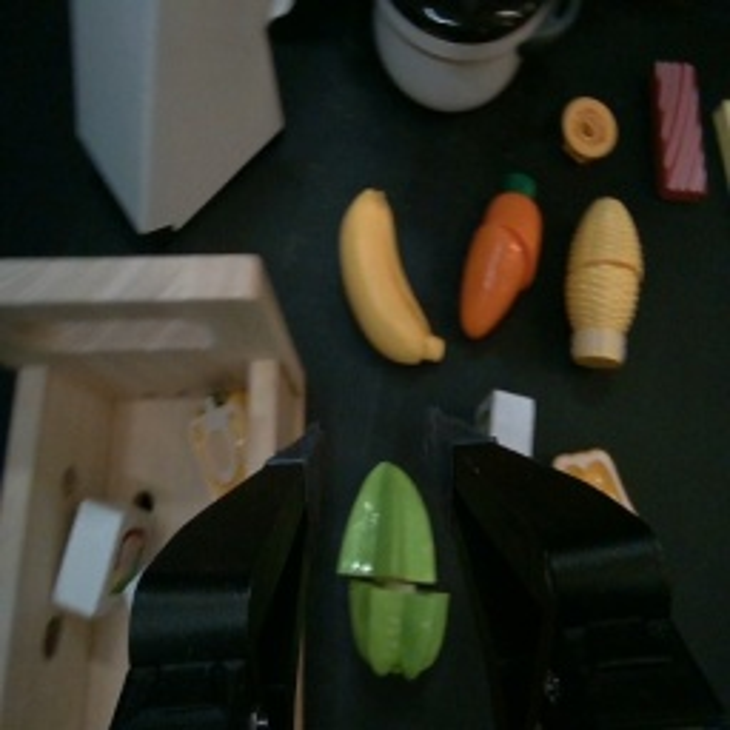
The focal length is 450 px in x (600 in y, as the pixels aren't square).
Tell me how far into the scene point x=212, y=637 sits, measured from the camera. Report lengths in centimetres. Round it. The z-distance from the camera to point x=212, y=637 is 7 centimeters.
Tell me how far into the scene point x=161, y=651 sits, measured from the camera. Report lengths in centimetres. Round it. The z-distance from the camera to point x=161, y=651 is 7 centimeters.
Tell me how far into the scene point x=146, y=680 sits, measured from the camera. Report lengths in centimetres. Round it. The z-distance from the camera to point x=146, y=680 is 7 centimeters.
Tell me how far into the scene point x=600, y=611 sits, measured from the camera. Report lengths in centimetres. Round it. The z-distance from the camera to point x=600, y=611 is 7 centimeters.
Tell me how far into the scene point x=181, y=648 sits, measured from the camera. Report lengths in centimetres. Round it. The z-distance from the camera to point x=181, y=648 is 7 centimeters.
Tell me how far into the scene point x=192, y=648 sits, measured from the camera. Report lengths in centimetres. Round it. The z-distance from the camera to point x=192, y=648 is 7 centimeters.
Tell me the distance from the camera to point x=178, y=640. Report lengths in centimetres. Round it. The camera depth at point x=178, y=640 is 7 centimeters.
